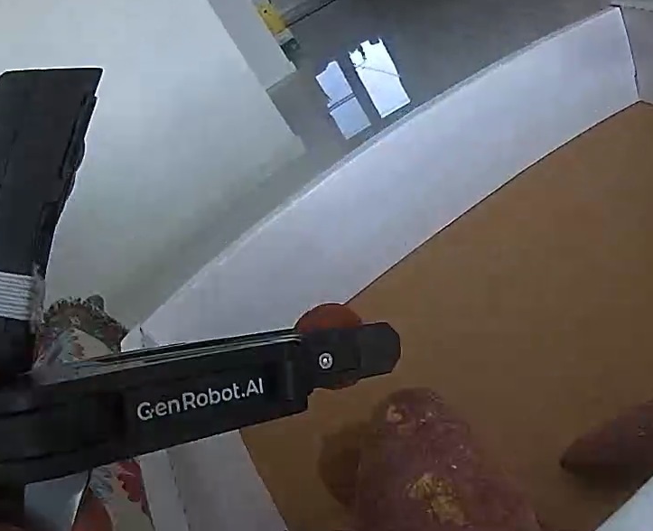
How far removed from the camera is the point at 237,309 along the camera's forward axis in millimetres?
382

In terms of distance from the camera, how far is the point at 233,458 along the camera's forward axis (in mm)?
336

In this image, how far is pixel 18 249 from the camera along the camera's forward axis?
118mm

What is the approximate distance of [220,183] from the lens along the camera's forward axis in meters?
2.05

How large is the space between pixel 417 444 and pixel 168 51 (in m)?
1.92

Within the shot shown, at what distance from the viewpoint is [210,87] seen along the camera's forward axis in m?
1.89

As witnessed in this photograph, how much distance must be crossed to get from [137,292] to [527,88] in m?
1.91

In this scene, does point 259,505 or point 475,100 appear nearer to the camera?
point 259,505

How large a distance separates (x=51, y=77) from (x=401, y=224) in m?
0.31

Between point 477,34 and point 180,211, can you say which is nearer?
point 180,211

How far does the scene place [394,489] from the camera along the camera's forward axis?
104mm

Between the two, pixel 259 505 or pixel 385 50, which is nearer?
pixel 259 505

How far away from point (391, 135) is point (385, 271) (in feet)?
0.35

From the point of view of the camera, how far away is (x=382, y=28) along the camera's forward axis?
320.0 cm

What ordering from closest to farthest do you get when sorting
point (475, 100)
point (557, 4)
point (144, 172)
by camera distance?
point (475, 100)
point (144, 172)
point (557, 4)

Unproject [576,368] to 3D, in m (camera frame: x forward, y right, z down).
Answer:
(0.276, 0.135, 0.053)

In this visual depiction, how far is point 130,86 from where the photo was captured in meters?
1.76

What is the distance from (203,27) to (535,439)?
1.86 meters

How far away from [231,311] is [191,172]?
5.606 feet

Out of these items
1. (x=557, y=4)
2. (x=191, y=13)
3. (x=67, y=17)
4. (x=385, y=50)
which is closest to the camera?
(x=67, y=17)

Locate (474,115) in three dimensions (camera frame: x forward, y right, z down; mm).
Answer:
(391, 102, -114)

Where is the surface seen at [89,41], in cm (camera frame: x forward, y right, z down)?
(163.2, -80.4, -77.1)

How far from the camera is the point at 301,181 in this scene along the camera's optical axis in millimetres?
1987
